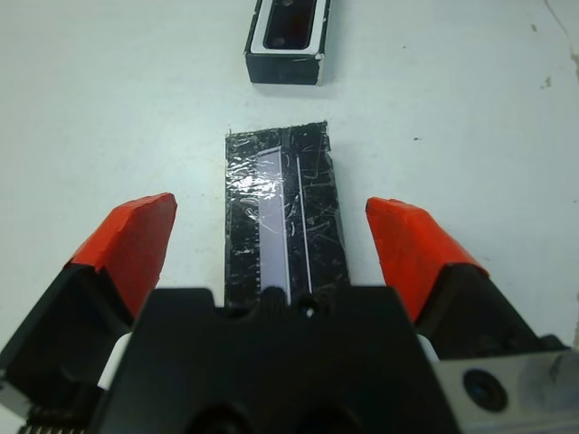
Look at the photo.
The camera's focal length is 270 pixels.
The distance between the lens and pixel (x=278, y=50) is 18 cm.
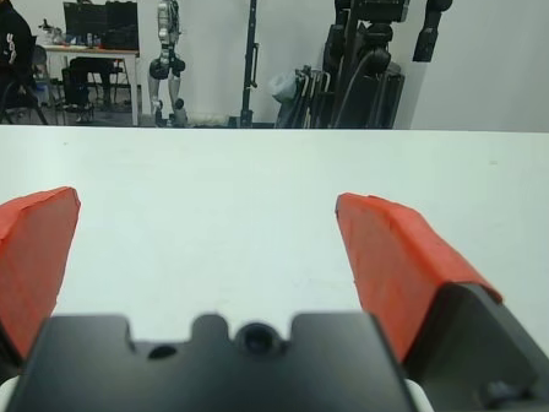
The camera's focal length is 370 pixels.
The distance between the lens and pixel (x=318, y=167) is 54 cm.
